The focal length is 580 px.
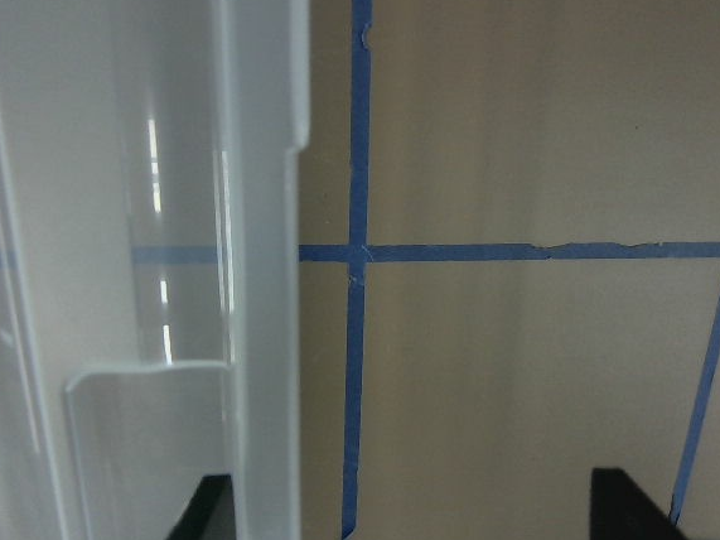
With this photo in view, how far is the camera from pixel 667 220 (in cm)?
34.6

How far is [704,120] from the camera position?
330 mm

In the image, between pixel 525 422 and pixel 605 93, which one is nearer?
pixel 605 93

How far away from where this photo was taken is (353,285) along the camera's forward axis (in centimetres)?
33.5

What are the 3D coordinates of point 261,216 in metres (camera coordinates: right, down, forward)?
(-0.053, -0.029, 0.317)

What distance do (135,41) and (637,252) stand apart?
11.89 inches

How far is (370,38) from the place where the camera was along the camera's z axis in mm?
295

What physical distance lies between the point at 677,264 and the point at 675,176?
56 mm

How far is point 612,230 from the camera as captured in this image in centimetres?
34.4

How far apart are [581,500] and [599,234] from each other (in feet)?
0.634

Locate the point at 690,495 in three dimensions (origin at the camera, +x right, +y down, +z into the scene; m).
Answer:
(0.239, 0.163, 0.416)

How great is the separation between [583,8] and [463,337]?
193mm

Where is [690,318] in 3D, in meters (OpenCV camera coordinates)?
(0.212, 0.031, 0.370)

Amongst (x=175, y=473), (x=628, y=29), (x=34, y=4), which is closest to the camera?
(x=34, y=4)

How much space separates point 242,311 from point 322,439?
9.9 centimetres

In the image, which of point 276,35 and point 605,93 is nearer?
point 276,35

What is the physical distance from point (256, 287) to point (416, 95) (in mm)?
136

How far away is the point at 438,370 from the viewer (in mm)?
359

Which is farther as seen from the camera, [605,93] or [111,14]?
[605,93]

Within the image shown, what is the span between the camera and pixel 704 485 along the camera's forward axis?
415mm

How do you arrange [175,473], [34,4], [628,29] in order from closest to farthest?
1. [34,4]
2. [628,29]
3. [175,473]

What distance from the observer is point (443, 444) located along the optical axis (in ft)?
1.236

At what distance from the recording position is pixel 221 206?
1.026ft
